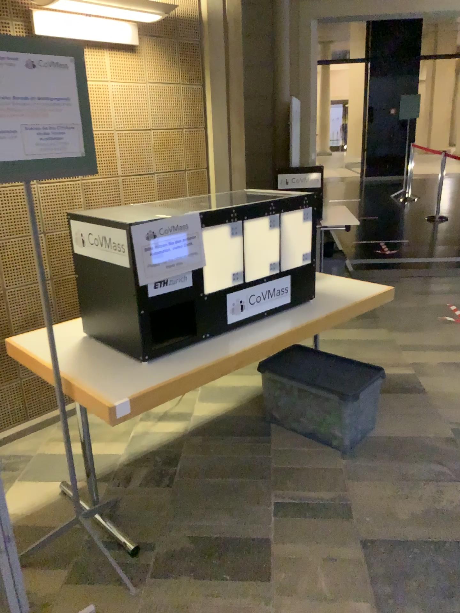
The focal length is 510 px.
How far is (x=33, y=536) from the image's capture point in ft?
6.68

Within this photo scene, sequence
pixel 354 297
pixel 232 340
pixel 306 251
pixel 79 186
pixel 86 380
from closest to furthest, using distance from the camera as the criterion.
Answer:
pixel 86 380 → pixel 232 340 → pixel 306 251 → pixel 354 297 → pixel 79 186

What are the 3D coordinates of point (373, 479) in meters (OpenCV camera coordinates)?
(0.66, 0.82, 2.33)

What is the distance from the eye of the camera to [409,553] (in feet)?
6.27

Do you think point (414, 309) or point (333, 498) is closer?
point (333, 498)

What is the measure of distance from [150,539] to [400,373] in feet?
6.53

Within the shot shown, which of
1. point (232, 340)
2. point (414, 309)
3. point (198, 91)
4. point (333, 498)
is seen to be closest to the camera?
point (232, 340)

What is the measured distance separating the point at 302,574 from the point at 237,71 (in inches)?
120

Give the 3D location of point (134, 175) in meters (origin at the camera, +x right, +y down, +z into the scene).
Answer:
(-0.56, -0.74, 3.01)

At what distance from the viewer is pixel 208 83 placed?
3.31 m

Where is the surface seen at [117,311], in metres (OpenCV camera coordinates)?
(-0.42, 0.04, 1.91)

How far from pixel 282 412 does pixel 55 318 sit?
4.44ft

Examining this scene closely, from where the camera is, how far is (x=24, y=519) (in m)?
2.14

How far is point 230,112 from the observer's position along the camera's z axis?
11.4ft

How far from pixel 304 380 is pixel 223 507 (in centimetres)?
74

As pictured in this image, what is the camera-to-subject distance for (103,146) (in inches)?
112

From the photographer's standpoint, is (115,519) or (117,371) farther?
(115,519)

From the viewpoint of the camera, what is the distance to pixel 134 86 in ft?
9.53

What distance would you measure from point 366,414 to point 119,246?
1.58 m

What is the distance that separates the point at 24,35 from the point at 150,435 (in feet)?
6.32

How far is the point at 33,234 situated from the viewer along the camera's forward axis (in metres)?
2.23

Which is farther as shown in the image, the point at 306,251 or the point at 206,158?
the point at 206,158

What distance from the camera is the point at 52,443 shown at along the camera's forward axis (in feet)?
8.78
